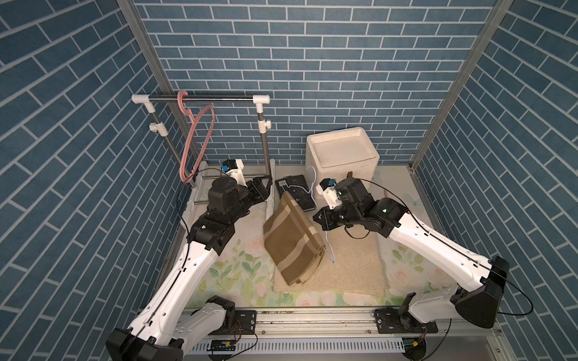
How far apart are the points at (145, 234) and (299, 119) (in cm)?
78.1
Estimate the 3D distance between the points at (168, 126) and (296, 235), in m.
0.731
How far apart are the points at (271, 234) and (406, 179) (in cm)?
78.6
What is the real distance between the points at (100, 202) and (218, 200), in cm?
40.3
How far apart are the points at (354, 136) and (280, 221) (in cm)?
50.8
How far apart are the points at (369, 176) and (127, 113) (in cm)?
92.8
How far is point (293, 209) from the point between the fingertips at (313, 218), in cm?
13.4
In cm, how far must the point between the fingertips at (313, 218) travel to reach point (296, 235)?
14.0
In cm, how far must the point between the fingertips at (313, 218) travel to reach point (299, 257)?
18.7
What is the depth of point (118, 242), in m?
0.683
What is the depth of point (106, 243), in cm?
63.6
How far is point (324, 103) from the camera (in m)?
0.982
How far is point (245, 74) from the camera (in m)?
0.894
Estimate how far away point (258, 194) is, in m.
0.614
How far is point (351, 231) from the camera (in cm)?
95.7
